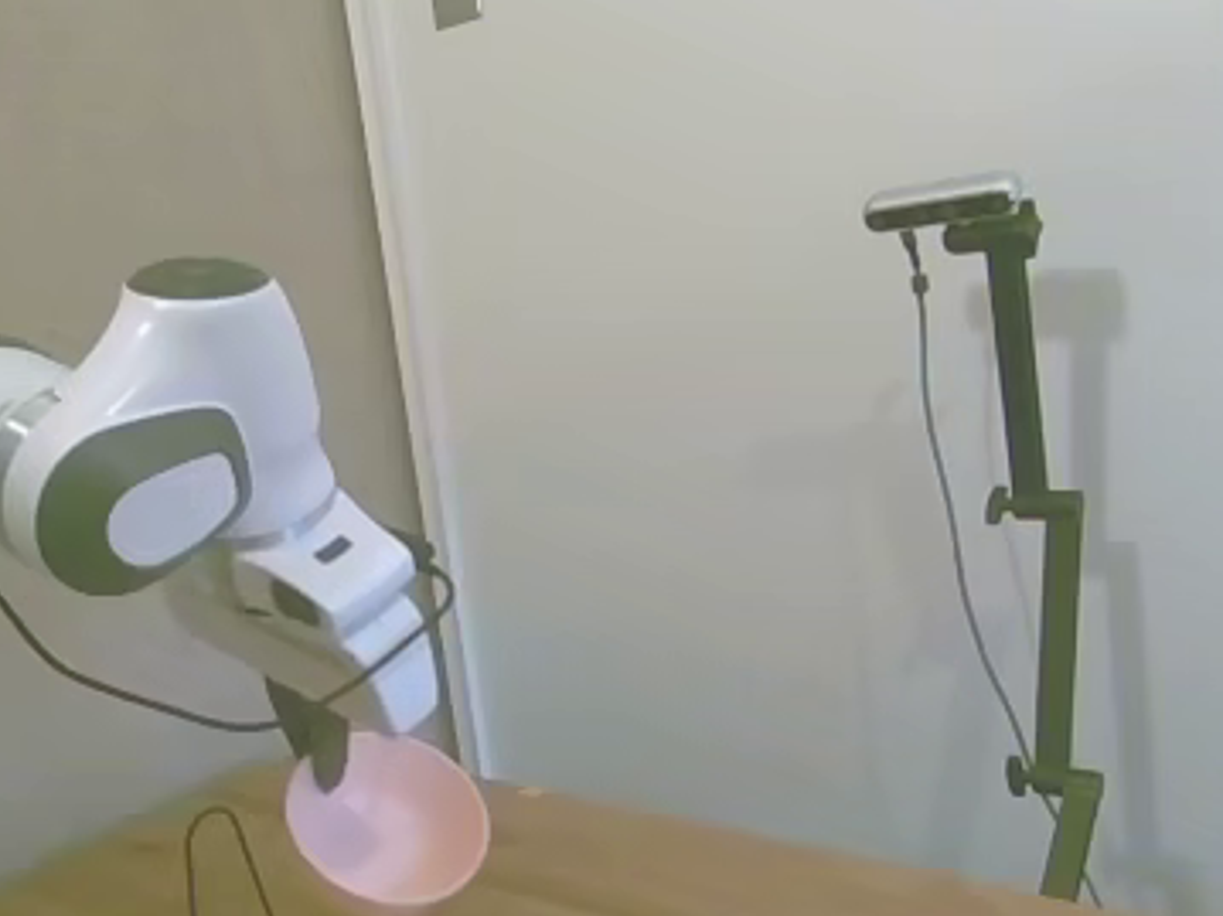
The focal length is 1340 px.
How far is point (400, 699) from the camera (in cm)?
72.2
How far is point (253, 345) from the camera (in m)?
0.641
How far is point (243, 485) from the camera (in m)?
0.649
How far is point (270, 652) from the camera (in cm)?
77.8
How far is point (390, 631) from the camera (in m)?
0.709
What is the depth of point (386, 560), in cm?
70.6
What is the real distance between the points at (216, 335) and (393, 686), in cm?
20.5
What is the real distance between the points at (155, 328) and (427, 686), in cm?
24.0
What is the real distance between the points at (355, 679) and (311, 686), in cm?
4.8
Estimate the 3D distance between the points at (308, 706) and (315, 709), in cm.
0.6
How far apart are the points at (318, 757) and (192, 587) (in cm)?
13.0
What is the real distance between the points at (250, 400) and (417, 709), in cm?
19.4
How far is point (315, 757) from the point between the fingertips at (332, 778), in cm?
3.1
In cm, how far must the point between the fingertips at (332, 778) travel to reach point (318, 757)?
3.4
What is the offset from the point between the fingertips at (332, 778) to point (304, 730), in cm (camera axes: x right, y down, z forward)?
-1.2, -3.4, -3.7
